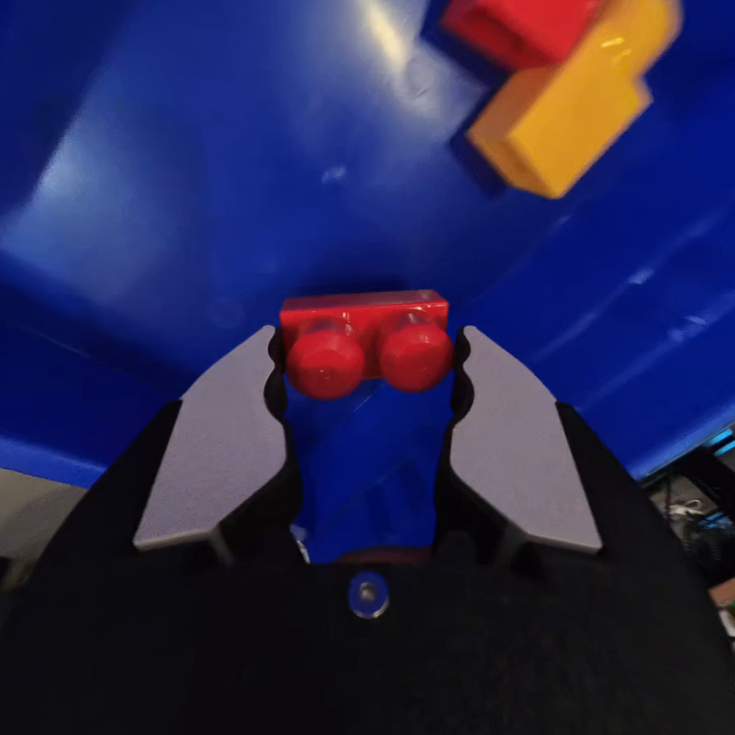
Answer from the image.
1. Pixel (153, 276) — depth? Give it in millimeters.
Close to 141 mm.
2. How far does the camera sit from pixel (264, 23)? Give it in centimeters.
I'd say 10.2 cm.
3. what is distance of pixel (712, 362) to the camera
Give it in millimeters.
Close to 105 mm.
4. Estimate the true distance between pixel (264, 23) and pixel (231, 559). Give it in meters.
Roughly 0.146 m in a straight line.
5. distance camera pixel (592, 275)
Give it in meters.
About 0.140 m from the camera.
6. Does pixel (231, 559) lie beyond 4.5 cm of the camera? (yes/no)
yes
